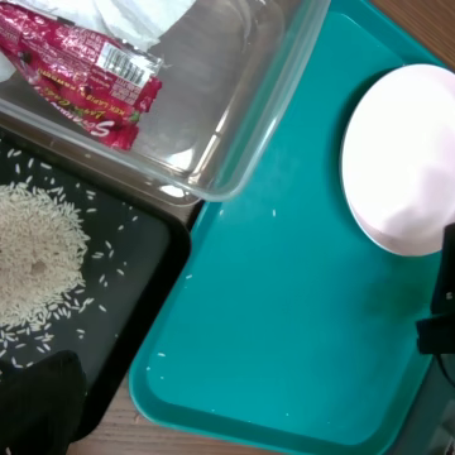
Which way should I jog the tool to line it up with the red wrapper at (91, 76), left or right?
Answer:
Left
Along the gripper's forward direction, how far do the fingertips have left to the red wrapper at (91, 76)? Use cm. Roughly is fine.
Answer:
About 22 cm
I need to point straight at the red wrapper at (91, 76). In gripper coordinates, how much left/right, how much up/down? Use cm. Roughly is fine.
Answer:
Left 13 cm, up 4 cm
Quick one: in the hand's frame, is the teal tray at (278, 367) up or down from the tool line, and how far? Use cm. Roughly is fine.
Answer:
Down 22 cm
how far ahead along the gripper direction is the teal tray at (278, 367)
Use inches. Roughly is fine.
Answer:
About 9 in
